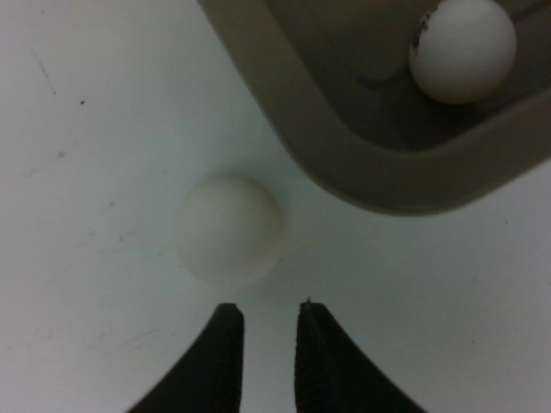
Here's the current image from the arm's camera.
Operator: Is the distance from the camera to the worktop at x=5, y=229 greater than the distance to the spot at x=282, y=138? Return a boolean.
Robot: True
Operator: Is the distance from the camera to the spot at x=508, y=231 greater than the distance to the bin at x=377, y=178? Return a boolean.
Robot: True
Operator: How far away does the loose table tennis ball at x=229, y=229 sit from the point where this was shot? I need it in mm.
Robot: 206
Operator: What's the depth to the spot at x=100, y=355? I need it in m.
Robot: 0.19
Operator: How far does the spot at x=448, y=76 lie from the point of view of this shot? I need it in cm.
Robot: 21
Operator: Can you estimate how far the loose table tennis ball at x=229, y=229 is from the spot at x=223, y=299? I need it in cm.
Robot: 3
